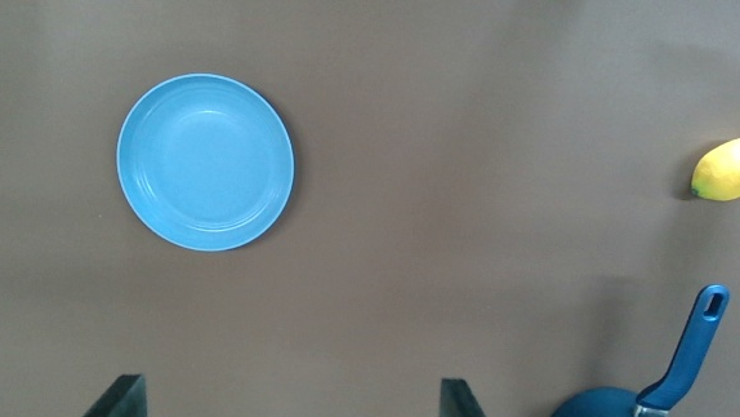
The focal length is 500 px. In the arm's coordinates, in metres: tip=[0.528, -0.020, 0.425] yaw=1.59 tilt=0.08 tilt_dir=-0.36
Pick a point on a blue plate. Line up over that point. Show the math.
Blue plate: pixel (206, 162)
Where the gripper would land: (328, 189)
Error right in the picture ≈ -0.140 m
Error up in the picture ≈ 0.035 m
Picture right, in the arm's axes = (cos(yaw), sin(yaw)) = (cos(1.59), sin(1.59)) = (-0.019, 1.000)
Picture up, in the arm's axes = (-sin(yaw), cos(yaw)) = (-1.000, -0.019)
Move = error right · picture right + error up · picture up = -0.140 · (-0.019, 1.000) + 0.035 · (-1.000, -0.019) = (-0.032, -0.141) m
New position = tip + move = (0.528, -0.020) + (-0.032, -0.141) = (0.496, -0.161) m
Distance to move = √((-0.032)² + (-0.141)²) = 0.145 m
Already lined up (within 0.02 m)? 0.145 ≥ 0.02, so no
